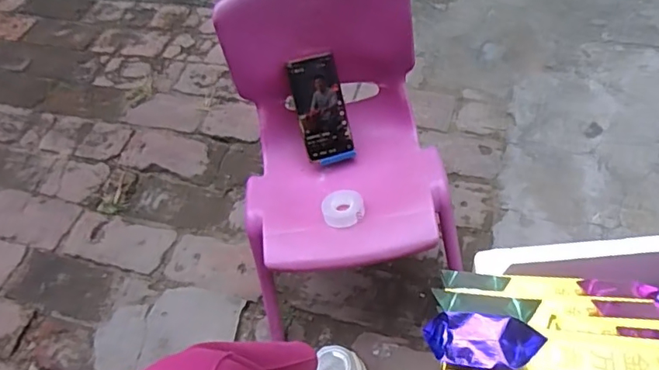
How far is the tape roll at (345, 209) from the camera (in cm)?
75.5
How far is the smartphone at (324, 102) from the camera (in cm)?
79.6
